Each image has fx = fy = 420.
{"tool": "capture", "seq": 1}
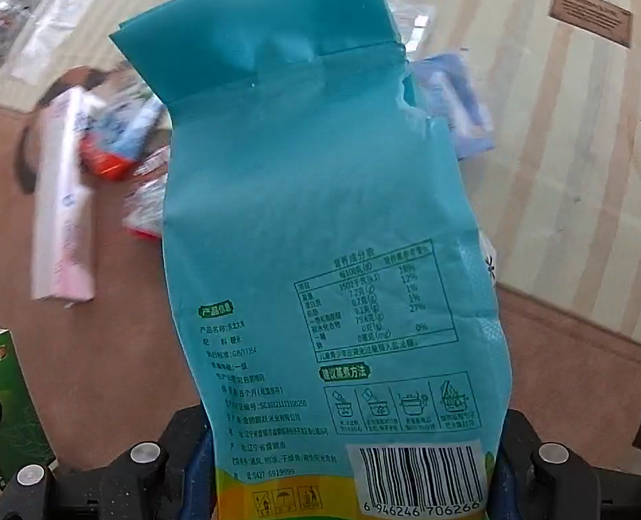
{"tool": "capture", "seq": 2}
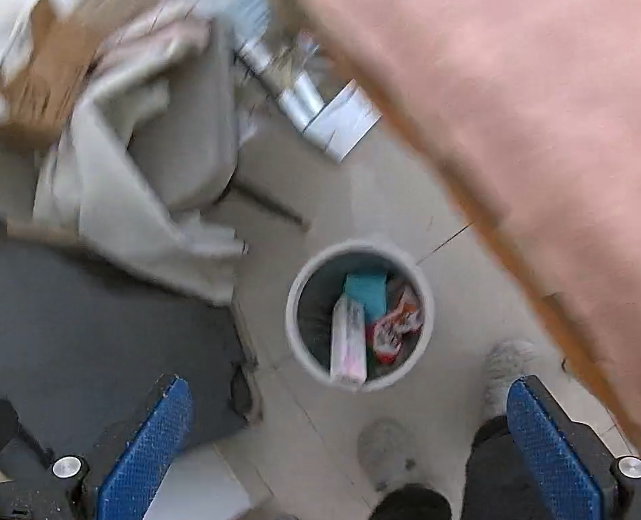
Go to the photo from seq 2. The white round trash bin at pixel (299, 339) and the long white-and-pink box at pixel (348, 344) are 8.5 centimeters apart.
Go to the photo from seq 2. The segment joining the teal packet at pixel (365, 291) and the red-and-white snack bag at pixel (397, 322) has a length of 8.8 centimeters.
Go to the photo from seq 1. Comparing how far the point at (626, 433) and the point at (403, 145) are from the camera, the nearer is the point at (403, 145).
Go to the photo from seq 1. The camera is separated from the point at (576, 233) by 19.1 centimeters.
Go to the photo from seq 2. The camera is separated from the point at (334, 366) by 65.2 centimeters.
